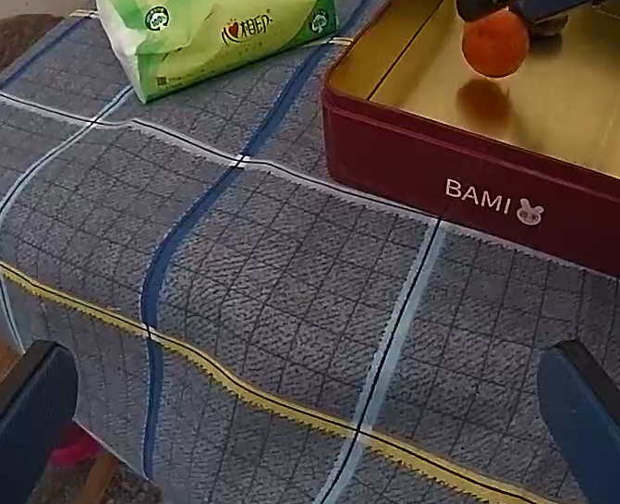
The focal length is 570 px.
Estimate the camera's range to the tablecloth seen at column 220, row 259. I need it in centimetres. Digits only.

24.0

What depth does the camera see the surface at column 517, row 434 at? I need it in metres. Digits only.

0.191

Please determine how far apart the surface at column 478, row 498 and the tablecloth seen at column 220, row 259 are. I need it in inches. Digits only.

5.6

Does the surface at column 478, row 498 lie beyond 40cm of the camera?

No

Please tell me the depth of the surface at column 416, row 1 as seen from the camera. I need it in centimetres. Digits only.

31.7

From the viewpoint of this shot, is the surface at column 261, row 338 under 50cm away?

Yes

